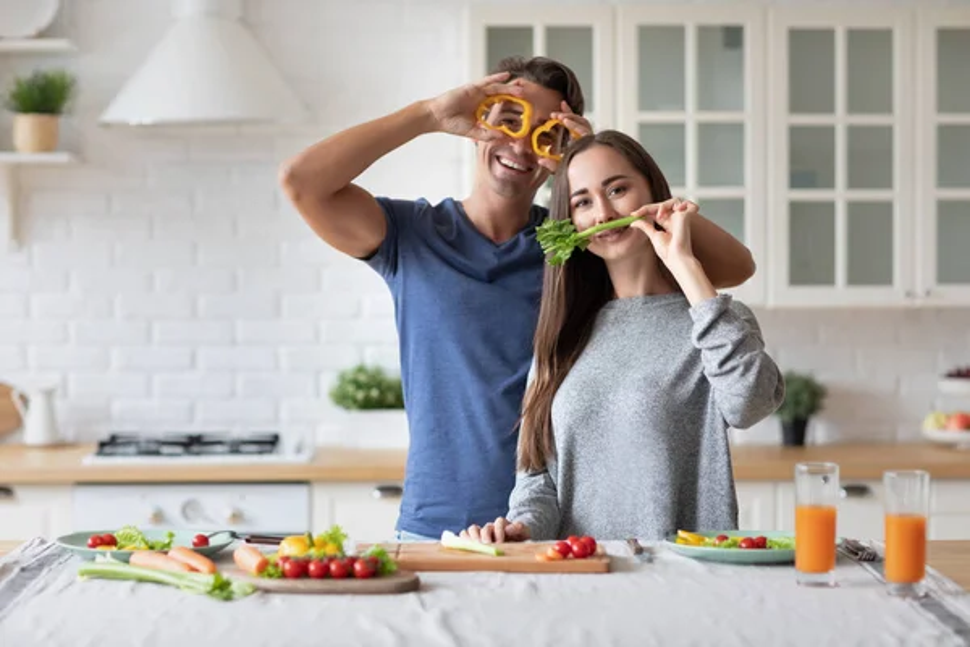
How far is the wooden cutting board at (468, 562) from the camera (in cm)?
226.4
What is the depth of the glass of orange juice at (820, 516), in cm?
213.3
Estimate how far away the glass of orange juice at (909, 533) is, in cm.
208.6
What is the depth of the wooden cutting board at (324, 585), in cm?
211.5
